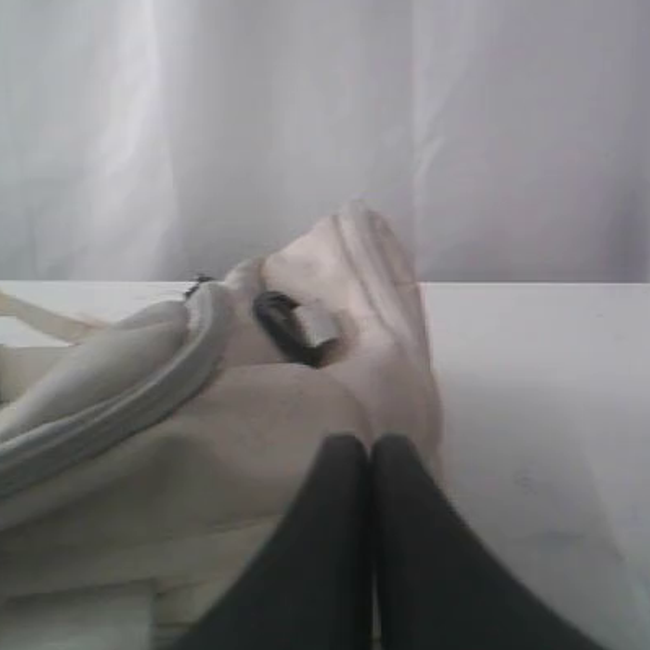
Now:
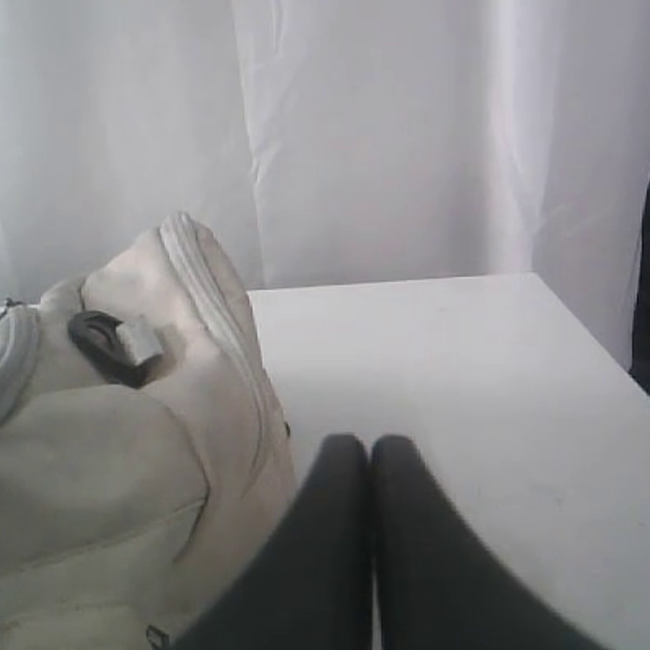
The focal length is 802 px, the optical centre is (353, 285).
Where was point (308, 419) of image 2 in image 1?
[460, 416]
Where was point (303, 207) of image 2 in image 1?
[463, 203]
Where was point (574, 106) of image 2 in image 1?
out of view
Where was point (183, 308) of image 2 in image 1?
[357, 295]
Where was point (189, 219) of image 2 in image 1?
[366, 208]
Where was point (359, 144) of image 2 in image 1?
[525, 141]
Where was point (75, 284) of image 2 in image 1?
[257, 264]
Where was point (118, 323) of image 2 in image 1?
[295, 305]
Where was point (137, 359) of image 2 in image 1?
[314, 341]
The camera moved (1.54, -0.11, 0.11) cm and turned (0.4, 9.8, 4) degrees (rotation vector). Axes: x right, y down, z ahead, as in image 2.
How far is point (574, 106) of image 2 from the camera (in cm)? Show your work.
In image 1: out of view, so can't triangulate
Depth by eye: about 76.5 cm
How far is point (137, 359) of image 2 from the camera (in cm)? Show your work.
In image 1: (314, 341)
Lens distortion: small
Corrected for the turn = (314, 341) rotated by (-0.4, -9.8, -4) degrees = (178, 356)
Parallax in x = 178 - 137 = 41 px
Pixels from centre = 178 - 353 = -175 px
Depth = (focal length * move right - pixels from centre * move ahead) / parallax = (802 * 1.54 - (-175) * 0.11) / 41 = (1235.08 - (-19.25)) / 41 = 1254.33 / 41 = 30.6 cm
